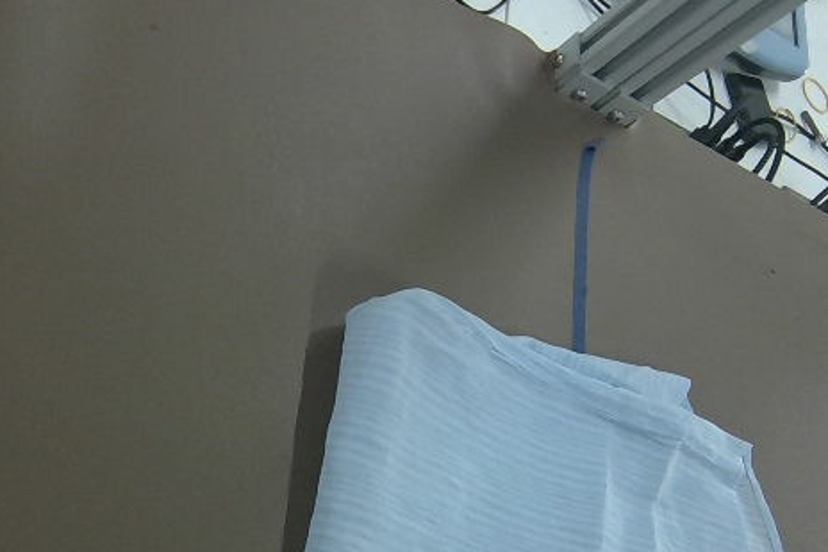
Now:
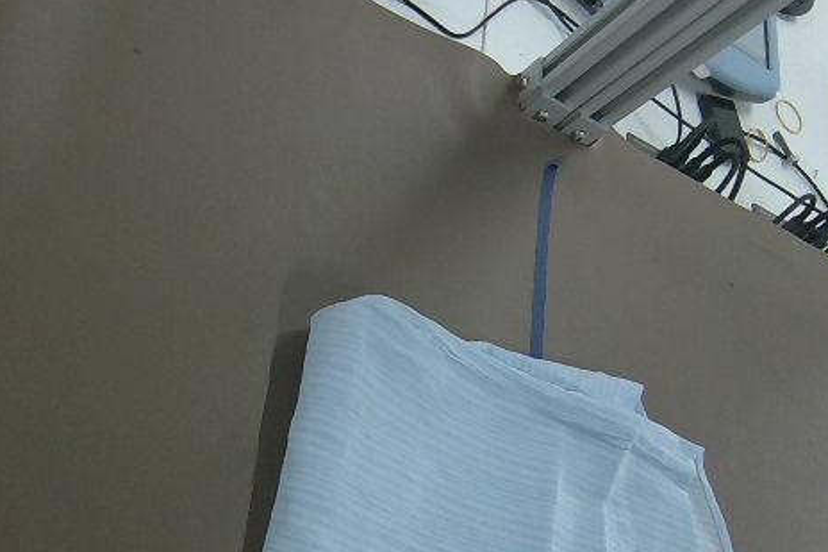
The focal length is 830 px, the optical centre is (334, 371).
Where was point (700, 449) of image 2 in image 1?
[748, 445]
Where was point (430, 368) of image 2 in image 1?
[472, 366]
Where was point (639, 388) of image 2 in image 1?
[686, 383]
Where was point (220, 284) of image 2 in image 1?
[249, 279]
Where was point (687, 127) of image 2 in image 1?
[720, 108]
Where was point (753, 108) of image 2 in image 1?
[780, 86]
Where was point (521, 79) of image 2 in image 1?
[557, 56]
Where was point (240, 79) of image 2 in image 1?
[264, 57]
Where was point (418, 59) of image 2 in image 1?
[449, 35]
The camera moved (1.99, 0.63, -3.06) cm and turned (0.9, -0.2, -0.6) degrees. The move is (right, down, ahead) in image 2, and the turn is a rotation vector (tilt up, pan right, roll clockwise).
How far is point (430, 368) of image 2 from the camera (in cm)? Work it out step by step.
Match in image 1: (472, 366)
Lens distortion: small
Without the rotation = (472, 366) rotated by (-0.9, 0.2, 0.6) degrees = (475, 381)
Parallax in x = 475 - 430 = 45 px
Pixels from centre = 475 - 334 = 141 px
Depth = (focal length * move right - pixels from centre * move ahead) / parallax = (830 * 1.99 - 141 * (-3.06)) / 45 = (1651.7 - (-431.46)) / 45 = 2083.16 / 45 = 46.3 cm
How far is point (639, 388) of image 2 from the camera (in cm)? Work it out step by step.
Match in image 1: (686, 383)
Lens distortion: small
Without the rotation = (686, 383) rotated by (-0.9, 0.2, 0.6) degrees = (689, 400)
Parallax in x = 689 - 639 = 50 px
Pixels from centre = 689 - 334 = 355 px
Depth = (focal length * move right - pixels from centre * move ahead) / parallax = (830 * 1.99 - 355 * (-3.06)) / 50 = (1651.7 - (-1086.3)) / 50 = 2738 / 50 = 54.8 cm
